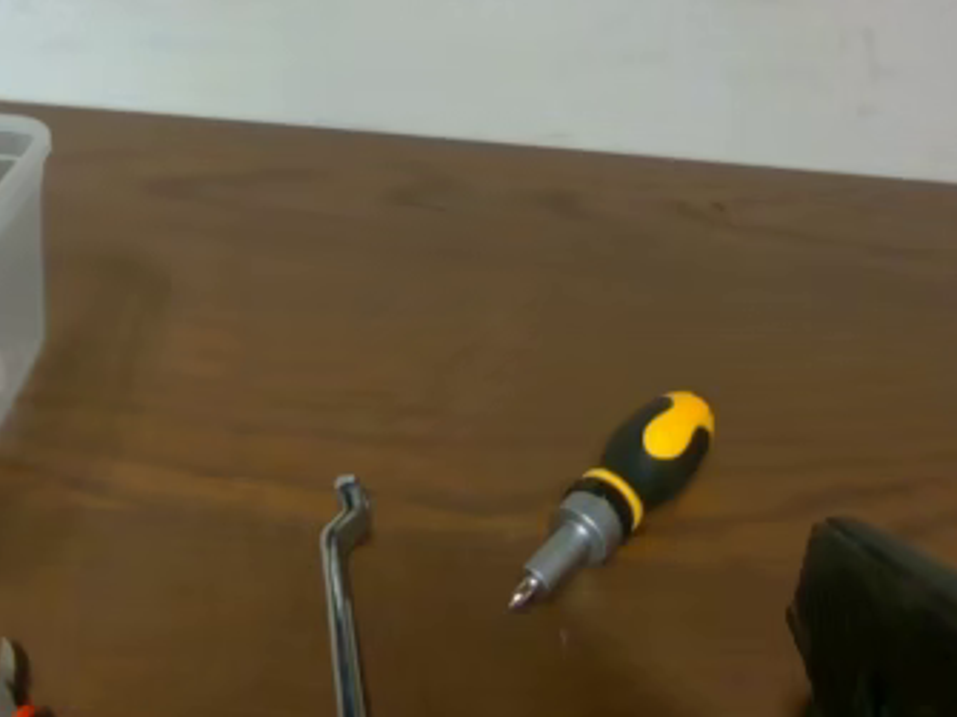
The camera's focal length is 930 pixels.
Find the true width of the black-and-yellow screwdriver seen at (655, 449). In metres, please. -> 0.026 metres
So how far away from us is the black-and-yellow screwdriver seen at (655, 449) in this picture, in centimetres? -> 33.0 centimetres.
